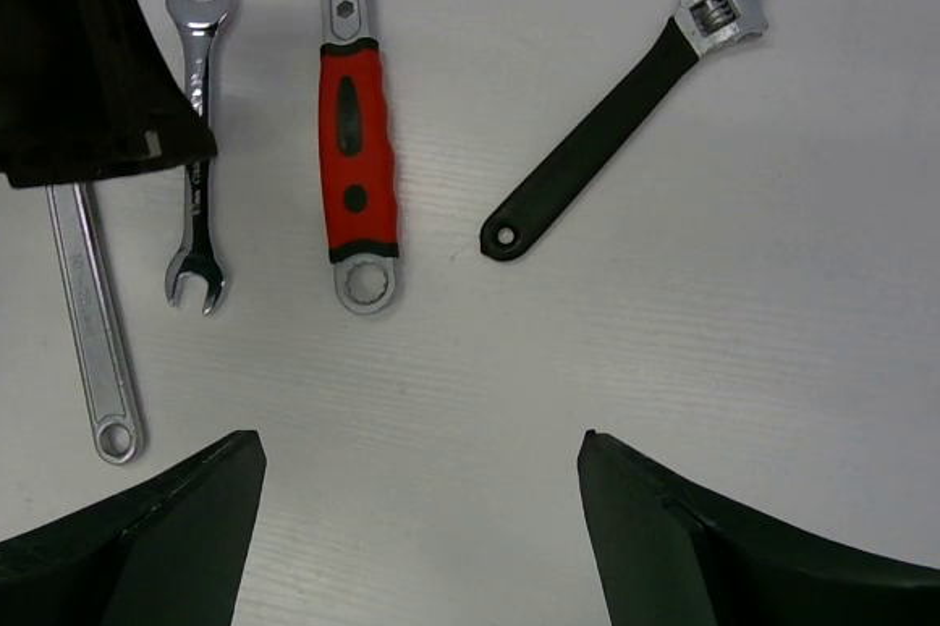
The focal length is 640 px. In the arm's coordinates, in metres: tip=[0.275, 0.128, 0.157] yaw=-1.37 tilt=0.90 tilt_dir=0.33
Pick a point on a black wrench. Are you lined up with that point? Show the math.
Black wrench: pixel (601, 133)
Spot straight below the gripper: (475, 411)
Offset right in the picture ≈ 0.060 m
Offset up in the picture ≈ 0.126 m
Picture right, in the arm's axes = (cos(yaw), sin(yaw)) = (cos(-1.37), sin(-1.37)) = (0.199, -0.980)
Picture up, in the arm's axes = (-sin(yaw), cos(yaw)) = (0.980, 0.199)
Move = offset right * picture right + offset up * picture up = 0.060 * (0.199, -0.980) + 0.126 * (0.980, 0.199) = (0.135, -0.034) m
Target = tip + move = (0.275, 0.128) + (0.135, -0.034) = (0.410, 0.094) m
Distance to move = sqrt(0.135^2 + (-0.034)^2) = 0.139 m
Lined up (within 0.02 m)? 0.139 >= 0.02, so no
